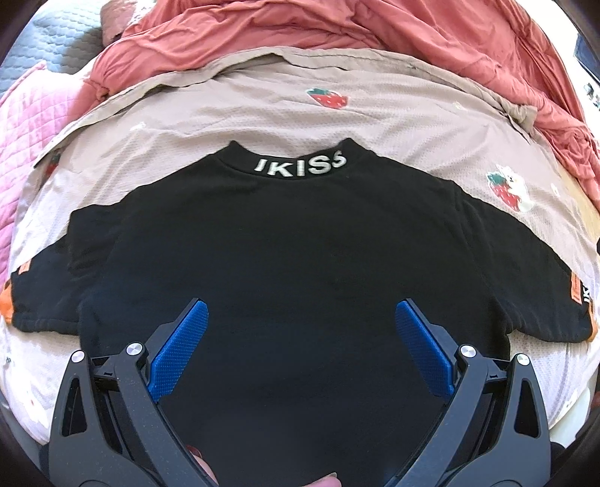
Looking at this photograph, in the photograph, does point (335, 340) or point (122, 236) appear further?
point (122, 236)

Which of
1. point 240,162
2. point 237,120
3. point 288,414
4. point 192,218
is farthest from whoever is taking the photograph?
point 237,120

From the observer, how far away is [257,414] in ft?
0.41

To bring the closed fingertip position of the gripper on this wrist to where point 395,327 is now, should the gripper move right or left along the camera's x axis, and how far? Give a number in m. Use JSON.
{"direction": "right", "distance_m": 0.072}

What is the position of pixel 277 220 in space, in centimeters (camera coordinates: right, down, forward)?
(-1.9, -1.6, 19.6)

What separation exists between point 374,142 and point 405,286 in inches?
6.84

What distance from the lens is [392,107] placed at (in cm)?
28.4

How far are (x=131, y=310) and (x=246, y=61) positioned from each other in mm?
420

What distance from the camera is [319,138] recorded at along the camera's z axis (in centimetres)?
24.8

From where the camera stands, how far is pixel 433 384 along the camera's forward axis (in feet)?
0.21

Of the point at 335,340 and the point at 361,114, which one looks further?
the point at 361,114

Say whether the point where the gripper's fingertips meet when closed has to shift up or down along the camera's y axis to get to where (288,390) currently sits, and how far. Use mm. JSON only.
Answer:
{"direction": "down", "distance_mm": 70}

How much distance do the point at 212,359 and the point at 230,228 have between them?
0.356ft

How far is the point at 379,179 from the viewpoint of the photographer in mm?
217

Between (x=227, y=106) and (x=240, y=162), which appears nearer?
(x=240, y=162)

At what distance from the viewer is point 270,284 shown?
171 millimetres

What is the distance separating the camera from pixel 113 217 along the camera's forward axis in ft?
0.65

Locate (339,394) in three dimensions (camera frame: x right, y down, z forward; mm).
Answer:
(28, 109, 133)

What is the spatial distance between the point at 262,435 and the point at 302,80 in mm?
445

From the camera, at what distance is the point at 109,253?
0.17 metres

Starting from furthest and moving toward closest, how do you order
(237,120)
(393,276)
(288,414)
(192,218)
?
1. (237,120)
2. (192,218)
3. (393,276)
4. (288,414)

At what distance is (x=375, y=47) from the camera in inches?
14.44

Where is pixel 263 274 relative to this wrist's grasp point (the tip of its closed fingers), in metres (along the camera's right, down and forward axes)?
(-0.028, -0.008, 0.043)

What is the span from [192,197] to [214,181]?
0.03m

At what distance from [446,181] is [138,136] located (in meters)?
0.41

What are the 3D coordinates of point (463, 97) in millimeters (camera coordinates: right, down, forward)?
(331, -286, 312)

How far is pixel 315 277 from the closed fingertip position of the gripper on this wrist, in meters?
0.04
